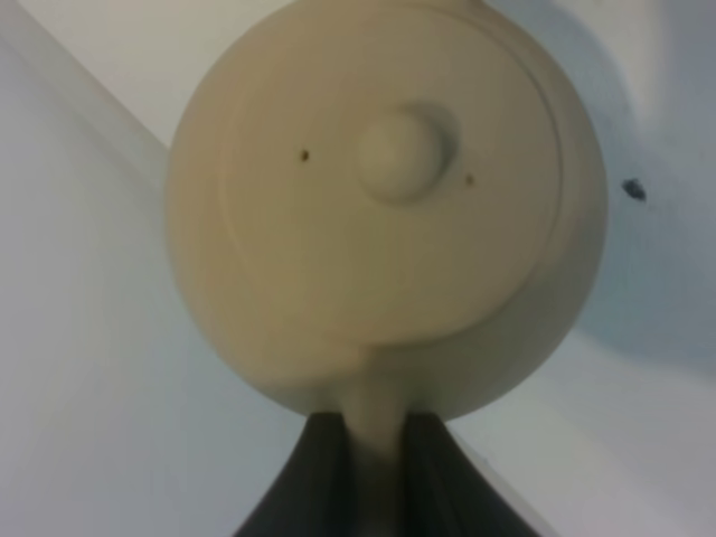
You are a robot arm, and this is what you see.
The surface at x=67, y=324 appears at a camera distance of 11.0 inches.
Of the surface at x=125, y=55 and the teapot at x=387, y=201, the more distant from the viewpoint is the surface at x=125, y=55.
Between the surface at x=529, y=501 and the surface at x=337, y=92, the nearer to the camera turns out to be the surface at x=337, y=92.
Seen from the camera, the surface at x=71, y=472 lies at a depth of 10.9 inches.
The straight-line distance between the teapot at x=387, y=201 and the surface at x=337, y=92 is 0.8 inches.
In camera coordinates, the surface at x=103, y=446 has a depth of 11.1 inches.
